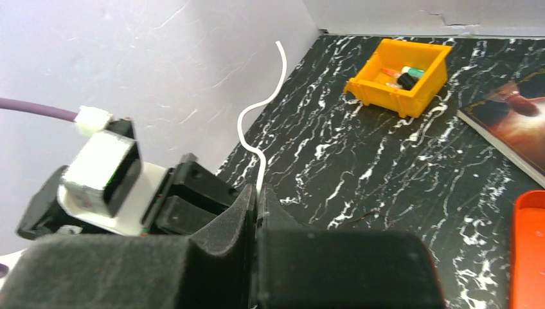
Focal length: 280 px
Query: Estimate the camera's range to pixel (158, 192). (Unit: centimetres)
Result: Somewhere near 20.5 cm.
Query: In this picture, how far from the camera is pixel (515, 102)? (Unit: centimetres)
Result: Its depth is about 44.3 cm.
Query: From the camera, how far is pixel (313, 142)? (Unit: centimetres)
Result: The depth is 64.0 cm.
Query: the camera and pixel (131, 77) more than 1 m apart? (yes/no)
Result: no
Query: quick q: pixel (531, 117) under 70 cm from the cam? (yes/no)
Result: yes
